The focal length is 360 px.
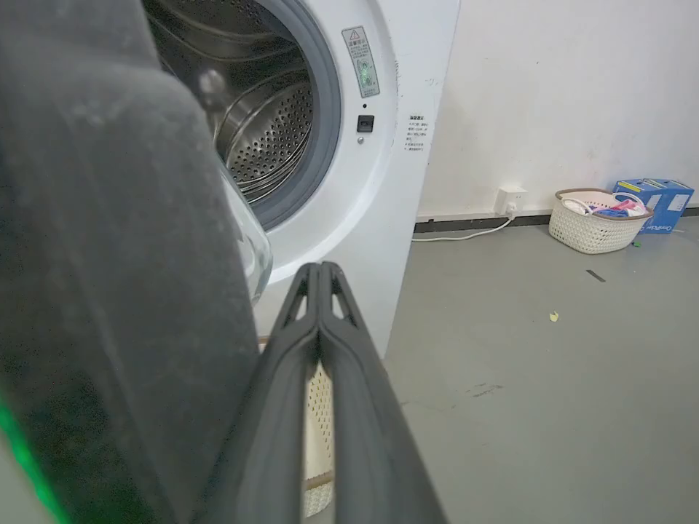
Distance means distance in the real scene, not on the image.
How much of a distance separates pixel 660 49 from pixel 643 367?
1.045 meters

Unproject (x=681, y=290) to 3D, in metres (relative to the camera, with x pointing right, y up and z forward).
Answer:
(1.007, -0.085, 1.099)

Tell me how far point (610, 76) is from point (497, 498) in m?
1.282

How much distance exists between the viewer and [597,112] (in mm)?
1206

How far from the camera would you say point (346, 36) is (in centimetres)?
40.8

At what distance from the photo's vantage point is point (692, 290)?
1.097 meters

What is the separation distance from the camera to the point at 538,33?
39.46 inches

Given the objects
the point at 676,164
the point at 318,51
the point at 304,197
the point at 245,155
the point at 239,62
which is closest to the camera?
the point at 318,51

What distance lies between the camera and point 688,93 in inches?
49.98

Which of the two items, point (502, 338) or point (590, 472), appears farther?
point (502, 338)

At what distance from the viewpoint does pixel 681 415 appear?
71.7 cm

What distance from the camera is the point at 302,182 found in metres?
0.494

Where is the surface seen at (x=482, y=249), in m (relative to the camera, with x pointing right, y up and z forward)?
(0.439, 0.041, 1.215)

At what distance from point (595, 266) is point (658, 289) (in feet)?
0.572

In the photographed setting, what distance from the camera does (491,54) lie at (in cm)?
99.9

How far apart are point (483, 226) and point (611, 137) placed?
0.553 m

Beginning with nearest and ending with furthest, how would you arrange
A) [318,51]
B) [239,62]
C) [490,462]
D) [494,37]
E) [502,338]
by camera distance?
[318,51], [490,462], [239,62], [502,338], [494,37]

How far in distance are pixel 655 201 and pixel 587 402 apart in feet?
3.346

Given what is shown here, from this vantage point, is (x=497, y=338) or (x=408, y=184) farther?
(x=497, y=338)

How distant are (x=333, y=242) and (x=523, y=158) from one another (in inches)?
38.36

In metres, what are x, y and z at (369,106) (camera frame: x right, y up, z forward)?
(0.025, 0.203, 0.461)

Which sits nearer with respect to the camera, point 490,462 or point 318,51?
point 318,51

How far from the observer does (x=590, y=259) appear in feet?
3.992
